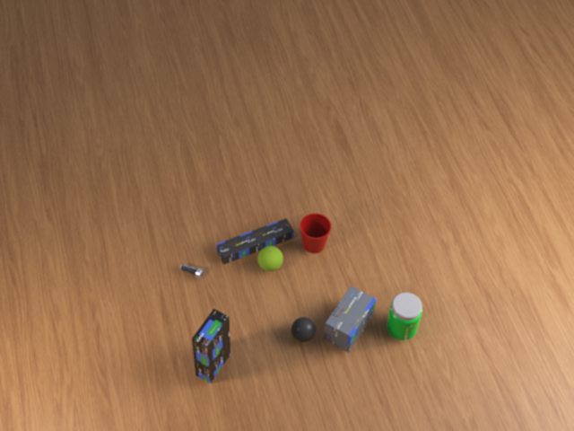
The camera is separated from the cup located at (x=315, y=232) by 7.7 feet.
In this image, the depth of the ball located at (x=303, y=329) is roughly 7.1 feet.
Along the camera's viewing axis, the jar located at (x=404, y=316) is 7.0 feet out.
The box located at (x=255, y=241) lies at roughly 7.6 feet from the camera.
From where the picture was taken, the spot at pixel (x=71, y=14) is about 9.3 feet away.
